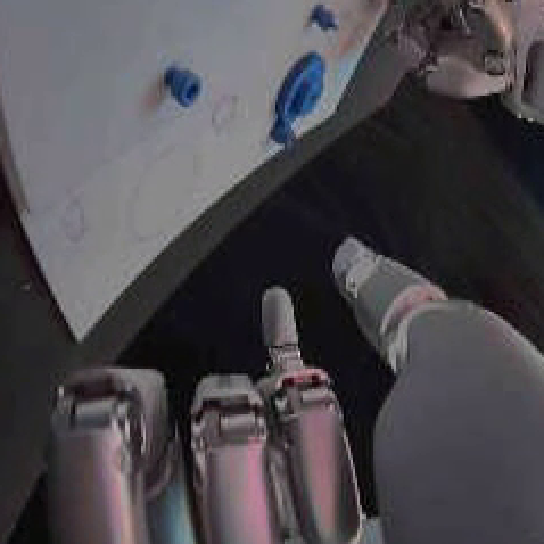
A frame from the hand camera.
| measured depth of the spot at [269, 10] | 7.1 in. |
| camera depth of the spot at [130, 265] | 9.1 in. |
| sensor-to-spot at [117, 274] distance | 8.7 in. |
| farther one between the spot at [228, 176] and the spot at [249, 105] | The spot at [228, 176]. |
| range to the spot at [155, 114] | 6.4 in. |
| depth to the spot at [231, 69] | 7.6 in. |
| 3D dist the spot at [155, 114] to the spot at [269, 10] | 3.5 in. |
| Distance (the spot at [130, 265], the spot at [231, 69]) | 5.1 in. |
